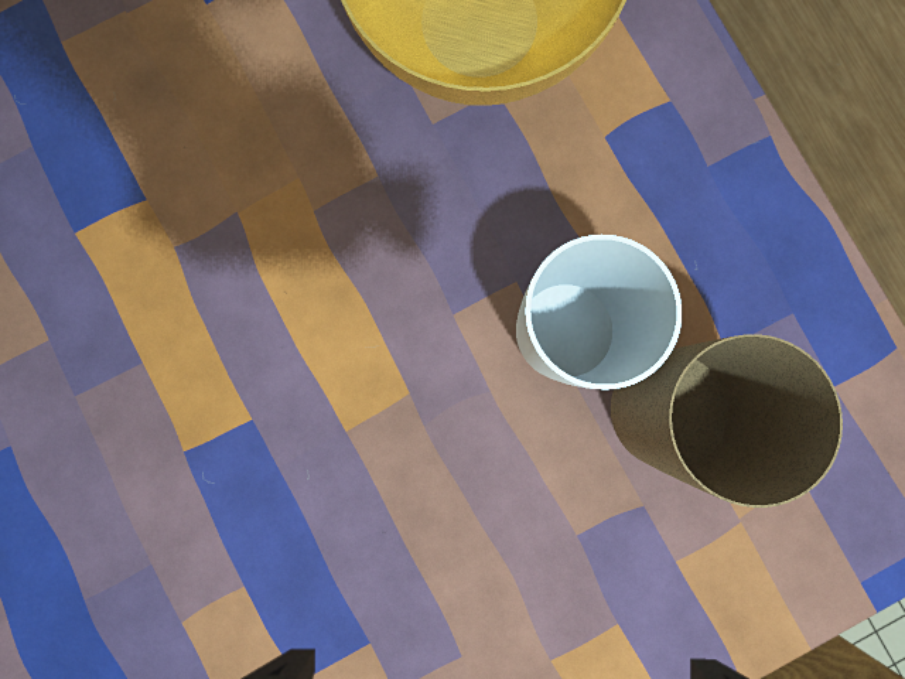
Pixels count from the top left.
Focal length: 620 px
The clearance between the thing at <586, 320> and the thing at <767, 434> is 6 millimeters.
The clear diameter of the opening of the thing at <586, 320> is 68 millimeters.
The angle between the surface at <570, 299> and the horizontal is 0 degrees.
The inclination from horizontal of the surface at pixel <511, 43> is 0 degrees.
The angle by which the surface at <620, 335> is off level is 86 degrees.
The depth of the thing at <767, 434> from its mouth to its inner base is 110 millimeters.
